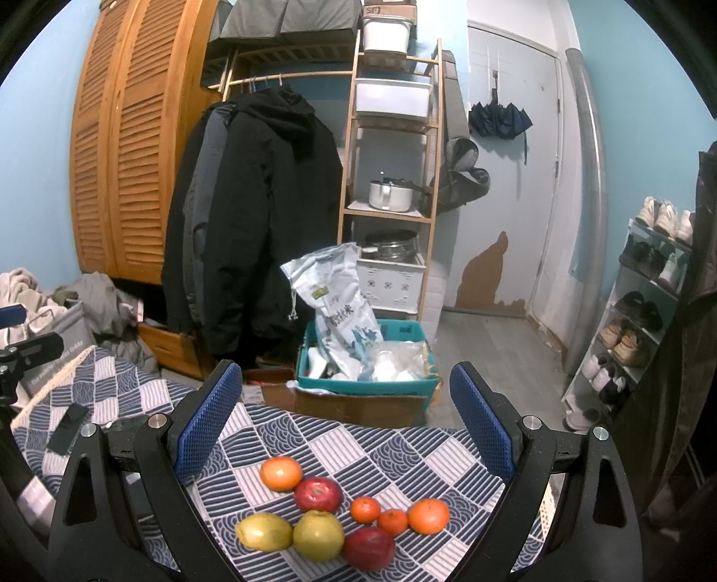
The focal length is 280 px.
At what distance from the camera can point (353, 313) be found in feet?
2.530

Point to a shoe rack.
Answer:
(636,323)

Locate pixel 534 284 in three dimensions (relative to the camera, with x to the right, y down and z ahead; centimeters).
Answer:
(130.2, -3.3, 160.0)

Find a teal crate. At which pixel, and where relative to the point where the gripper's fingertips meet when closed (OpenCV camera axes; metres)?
(416,385), offset (0.169, 0.197, 0.502)

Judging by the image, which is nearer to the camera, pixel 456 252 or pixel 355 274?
pixel 355 274

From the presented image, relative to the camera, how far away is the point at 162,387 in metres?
0.484

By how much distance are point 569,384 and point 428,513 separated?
131.7 cm

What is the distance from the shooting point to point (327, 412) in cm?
66.9

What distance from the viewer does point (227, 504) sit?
29.2 centimetres

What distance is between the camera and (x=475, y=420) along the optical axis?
8.5 cm

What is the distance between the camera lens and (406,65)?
0.751 m

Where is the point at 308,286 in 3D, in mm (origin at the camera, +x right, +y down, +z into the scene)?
(-91, -8, 654)

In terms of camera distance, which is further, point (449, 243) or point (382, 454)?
point (449, 243)

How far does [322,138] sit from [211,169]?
1.426 ft

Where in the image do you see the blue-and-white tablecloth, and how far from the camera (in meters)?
(394, 452), 0.423 meters

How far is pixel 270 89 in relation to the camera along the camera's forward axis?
611 mm

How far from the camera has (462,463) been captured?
0.395m

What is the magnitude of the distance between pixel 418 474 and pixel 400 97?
899 millimetres

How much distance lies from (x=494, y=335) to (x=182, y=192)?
5.595 ft

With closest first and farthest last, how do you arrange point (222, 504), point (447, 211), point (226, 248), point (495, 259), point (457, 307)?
1. point (222, 504)
2. point (226, 248)
3. point (447, 211)
4. point (495, 259)
5. point (457, 307)
